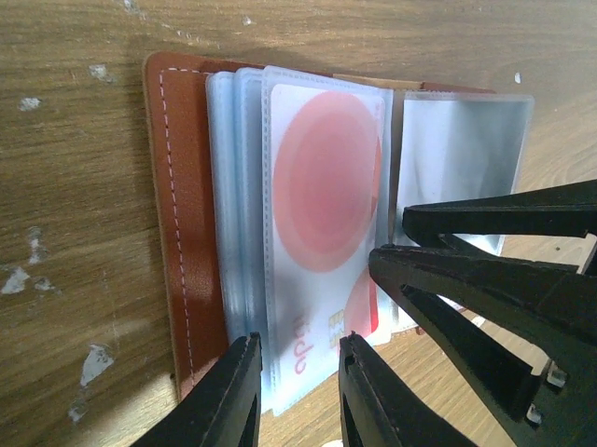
Which of the two, point (403, 122) or point (156, 18), is further from the camera?

Point (403, 122).

Point (310, 267) or point (167, 206), which one's closer?

Point (167, 206).

Is point (160, 260) at less than 14cm from the camera? Return a boolean.

True

does point (37, 250) exceed 10cm in distance from the camera
Return a boolean.

False

Depth to point (269, 195), please. (in centimeters)

Roughly 9.3cm.

